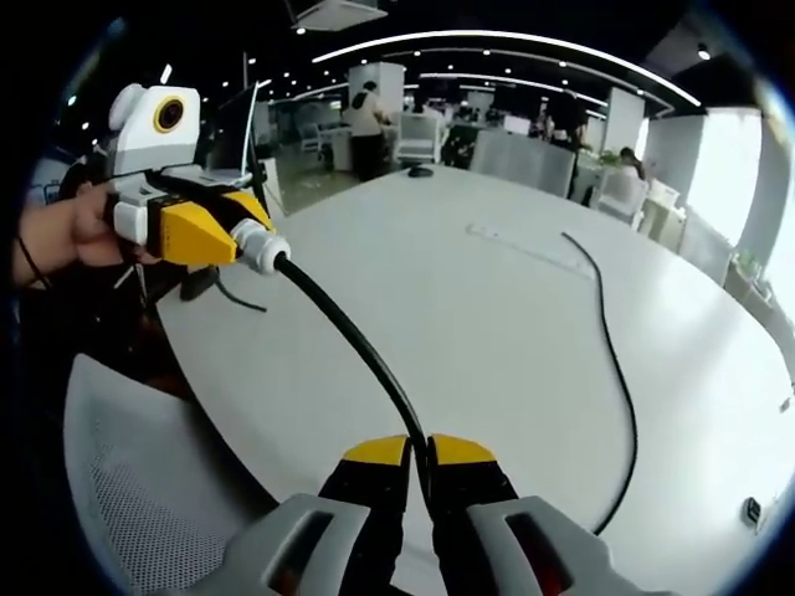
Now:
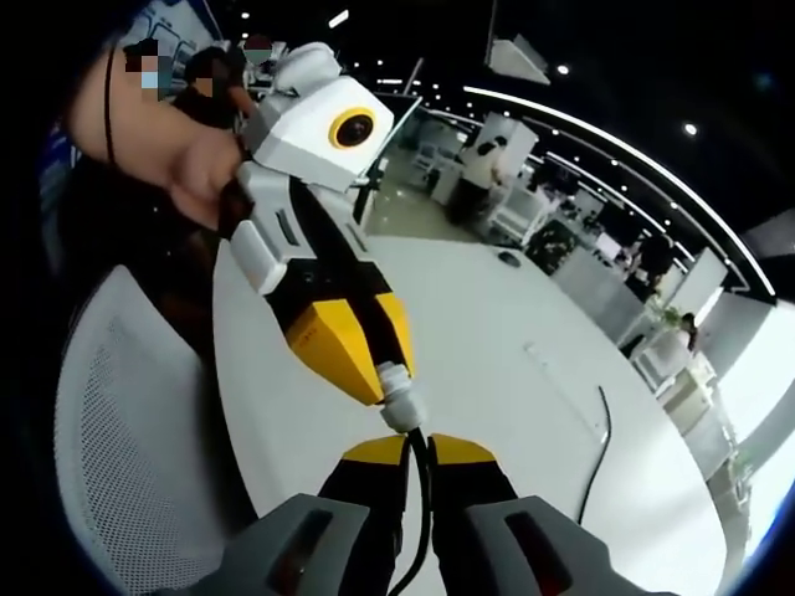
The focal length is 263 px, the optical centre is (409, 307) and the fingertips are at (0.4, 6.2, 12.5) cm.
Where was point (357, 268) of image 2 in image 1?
[205, 190]
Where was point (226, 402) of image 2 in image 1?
[212, 415]
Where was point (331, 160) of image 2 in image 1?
[165, 144]
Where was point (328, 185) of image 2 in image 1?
[173, 163]
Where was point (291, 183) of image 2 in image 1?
[145, 174]
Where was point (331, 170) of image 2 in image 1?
[168, 150]
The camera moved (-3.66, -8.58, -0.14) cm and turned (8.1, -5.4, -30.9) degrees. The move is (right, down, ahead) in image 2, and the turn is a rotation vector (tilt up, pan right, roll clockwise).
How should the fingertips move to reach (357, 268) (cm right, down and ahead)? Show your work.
In image 1: (205, 190)
Lens distortion: too large to triangulate
Depth by eye ≈ 13.8 cm
Right of the camera = (x - centre x) × depth / focal length = (357 - 409) × 13.8 / 263 = -2.7 cm
Down from the camera = (y - centre y) × depth / focal length = (268 - 307) × 13.8 / 263 = -2.0 cm
From the fingertips = (right, down, depth) - fingertips = (-2.7, -2.0, 13.8) - (0.4, 6.2, 12.5) = (-3.1, -8.2, 1.3) cm
Would the fingertips close on that exact spot? no
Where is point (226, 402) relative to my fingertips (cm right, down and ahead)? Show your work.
In image 1: (212, 415)
Lens distortion: too large to triangulate
Depth by eye ≈ 24.2 cm
Right of the camera ≈ -21.7 cm
Down from the camera ≈ 11.3 cm
From the fingertips = (right, down, depth) - fingertips = (-21.7, 11.3, 24.2) - (0.4, 6.2, 12.5) = (-22.1, 5.1, 11.7) cm
Would the fingertips close on that exact spot? no
